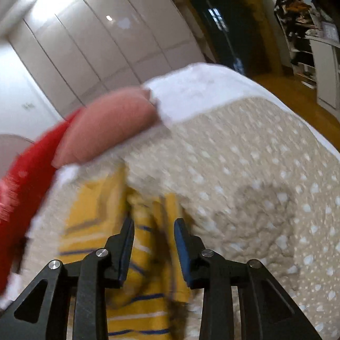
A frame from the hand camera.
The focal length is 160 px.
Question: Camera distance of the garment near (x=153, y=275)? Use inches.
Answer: That's 5.5 inches.

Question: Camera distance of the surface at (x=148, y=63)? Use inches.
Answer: That's 65.2 inches.

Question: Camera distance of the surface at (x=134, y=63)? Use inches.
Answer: That's 64.2 inches.

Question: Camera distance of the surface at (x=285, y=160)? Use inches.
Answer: That's 8.5 inches.

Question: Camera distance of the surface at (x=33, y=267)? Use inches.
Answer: That's 10.5 inches.

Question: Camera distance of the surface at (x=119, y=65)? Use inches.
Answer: That's 64.0 inches.

